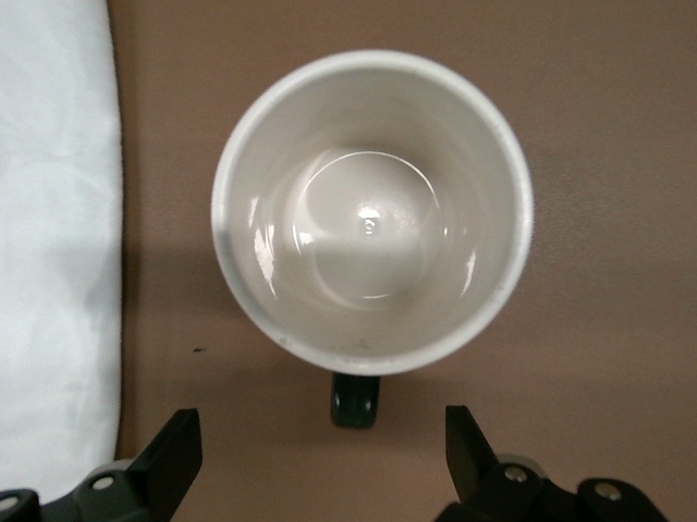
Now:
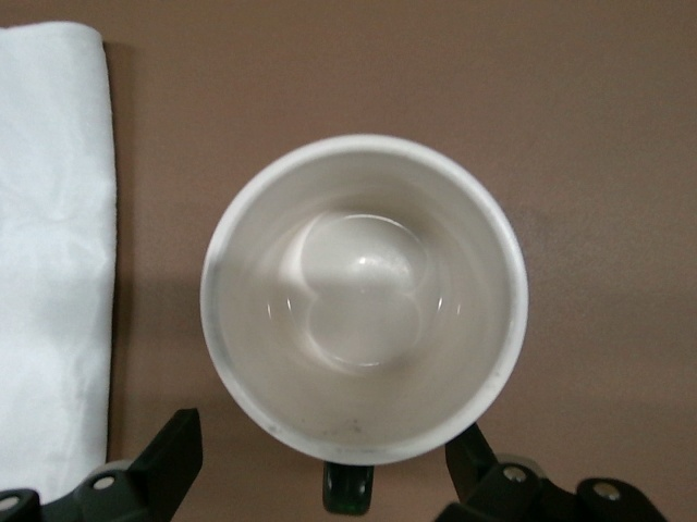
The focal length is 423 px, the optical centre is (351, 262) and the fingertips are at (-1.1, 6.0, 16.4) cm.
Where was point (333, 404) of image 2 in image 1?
[340, 329]
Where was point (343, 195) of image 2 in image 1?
[350, 126]
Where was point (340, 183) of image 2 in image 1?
[347, 110]
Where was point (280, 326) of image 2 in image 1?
[287, 262]
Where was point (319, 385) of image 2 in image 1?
[326, 315]
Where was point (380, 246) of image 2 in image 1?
[386, 183]
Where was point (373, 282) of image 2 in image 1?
[378, 219]
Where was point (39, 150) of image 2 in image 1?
[41, 85]
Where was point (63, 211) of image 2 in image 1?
[68, 148]
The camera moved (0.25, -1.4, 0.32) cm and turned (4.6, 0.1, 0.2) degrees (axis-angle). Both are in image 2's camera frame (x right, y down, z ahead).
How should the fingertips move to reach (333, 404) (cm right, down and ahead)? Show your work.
Same point in image 1: (340, 329)
Lens distortion: small
Without the rotation = (340, 329) rotated by (-4.6, -0.1, -0.2) degrees = (339, 364)
Parallax in y = 364 - 404 = -40 px
Pixels from centre = 364 - 262 = 102 px
Depth = (focal length · move down - pixels from centre · move ahead) / parallax = (423 · (-1.4) - 102 · 0.32) / (-40) = (-592.2 - 32.64) / (-40) = -624.84 / (-40) = 15.6 cm
Right of the camera = (x - centre x) · depth / focal length = (333 - 351) · 15.6 / 423 = -0.7 cm
Down from the camera = (y - centre y) · depth / focal length = (404 - 262) · 15.6 / 423 = 5.2 cm
From the fingertips = (right, down, depth) - fingertips = (-0.7, 5.2, 15.6) - (-1.1, 6.0, 16.4) = (0.4, -0.8, -0.8) cm
Is that point where the fingertips would close? yes
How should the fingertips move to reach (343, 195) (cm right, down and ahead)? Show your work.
Same point in image 1: (350, 126)
Lens distortion: small
Without the rotation = (350, 126) rotated by (-4.6, -0.1, -0.2) degrees = (349, 163)
Parallax in y = 163 - 195 = -32 px
Pixels from centre = 163 - 262 = -99 px
Depth = (focal length · move down - pixels from centre · move ahead) / parallax = (423 · (-1.4) - (-99) · 0.32) / (-32) = (-592.2 - (-31.68)) / (-32) = -560.52 / (-32) = 17.5 cm
Right of the camera = (x - centre x) · depth / focal length = (343 - 351) · 17.5 / 423 = -0.3 cm
Down from the camera = (y - centre y) · depth / focal length = (195 - 262) · 17.5 / 423 = -2.8 cm
From the fingertips = (right, down, depth) - fingertips = (-0.3, -2.8, 17.5) - (-1.1, 6.0, 16.4) = (0.8, -8.8, 1.1) cm
Is that point where the fingertips would close? no
